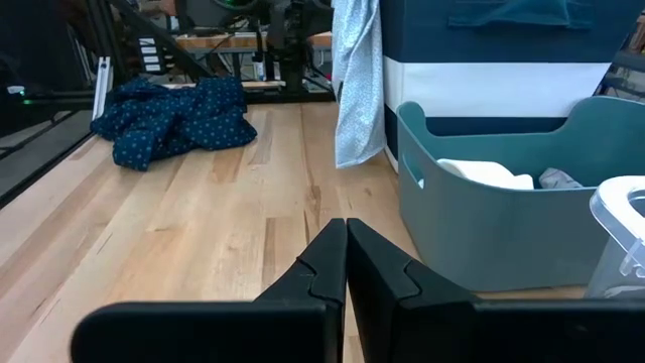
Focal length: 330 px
From the lens, the spot at [549, 89] is about 37.6 cm away.
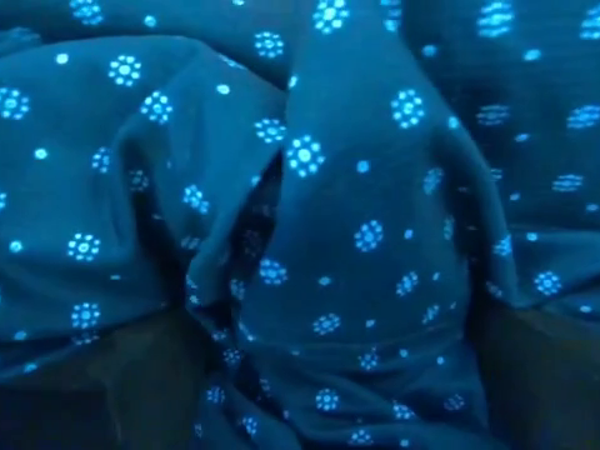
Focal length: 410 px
From the lens, the spot at [16, 110] is about 7.6 cm away.
